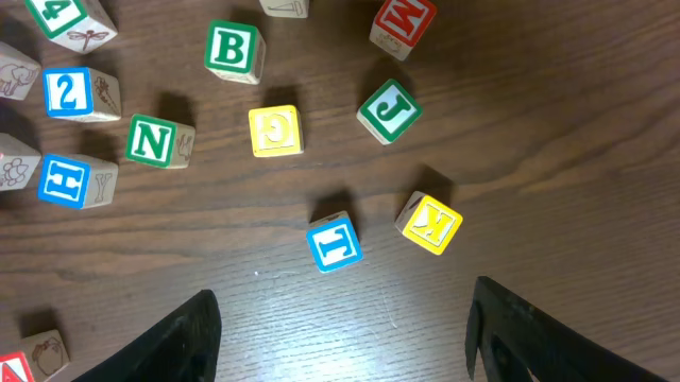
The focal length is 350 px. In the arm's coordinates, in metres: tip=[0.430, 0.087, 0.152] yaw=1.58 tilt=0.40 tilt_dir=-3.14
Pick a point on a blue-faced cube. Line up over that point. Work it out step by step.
Blue-faced cube: pixel (332, 235)
Going straight down, the gripper lands at: (336, 238)
Error right in the image ~ -0.003 m
Error up in the image ~ 0.003 m
Image right, in the arm's axes = (cos(yaw), sin(yaw)) = (cos(1.58), sin(1.58)) = (-0.009, 1.000)
Image up, in the arm's axes = (-sin(yaw), cos(yaw)) = (-1.000, -0.009)
Move = error right * image right + error up * image up = -0.003 * (-0.009, 1.000) + 0.003 * (-1.000, -0.009) = (-0.003, -0.003) m
Goal = tip + move = (0.430, 0.087) + (-0.003, -0.003) = (0.427, 0.084) m
Length of the move = sqrt((-0.003)**2 + (-0.003)**2) = 0.004 m
Lined up before moving (within 0.02 m)? 0.004 < 0.02, so yes
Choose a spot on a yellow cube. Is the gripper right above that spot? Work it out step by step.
Yellow cube: pixel (274, 121)
Going straight down, the gripper lands at: (336, 238)
Error right in the image ~ -0.039 m
Error up in the image ~ 0.074 m
Image right, in the arm's axes = (cos(yaw), sin(yaw)) = (cos(1.58), sin(1.58)) = (-0.009, 1.000)
Image up, in the arm's axes = (-sin(yaw), cos(yaw)) = (-1.000, -0.009)
Move = error right * image right + error up * image up = -0.039 * (-0.009, 1.000) + 0.074 * (-1.000, -0.009) = (-0.074, -0.040) m
Goal = tip + move = (0.430, 0.087) + (-0.074, -0.040) = (0.356, 0.047) m
Length of the move = sqrt((-0.074)**2 + (-0.040)**2) = 0.084 m
Lined up (within 0.02 m)? 0.084 >= 0.02, so no
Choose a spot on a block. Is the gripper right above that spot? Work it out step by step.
Block: pixel (390, 110)
Going straight down, the gripper lands at: (336, 238)
Error right in the image ~ 0.034 m
Error up in the image ~ 0.082 m
Image right, in the arm's axes = (cos(yaw), sin(yaw)) = (cos(1.58), sin(1.58)) = (-0.009, 1.000)
Image up, in the arm's axes = (-sin(yaw), cos(yaw)) = (-1.000, -0.009)
Move = error right * image right + error up * image up = 0.034 * (-0.009, 1.000) + 0.082 * (-1.000, -0.009) = (-0.082, 0.033) m
Goal = tip + move = (0.430, 0.087) + (-0.082, 0.033) = (0.348, 0.120) m
Length of the move = sqrt((-0.082)**2 + 0.033**2) = 0.088 m
Lined up (within 0.02 m)? 0.088 >= 0.02, so no
